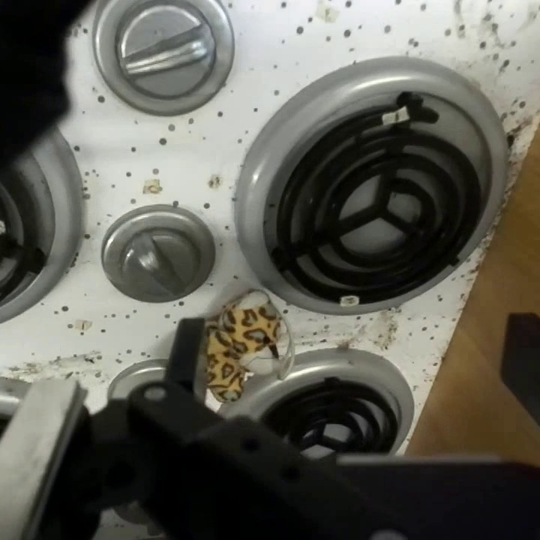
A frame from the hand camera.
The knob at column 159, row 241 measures 2.0 inches across.
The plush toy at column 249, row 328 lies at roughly 10.5 inches from the camera.
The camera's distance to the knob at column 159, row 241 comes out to 9.7 inches.
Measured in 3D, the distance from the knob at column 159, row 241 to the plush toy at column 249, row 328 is 2.4 inches.
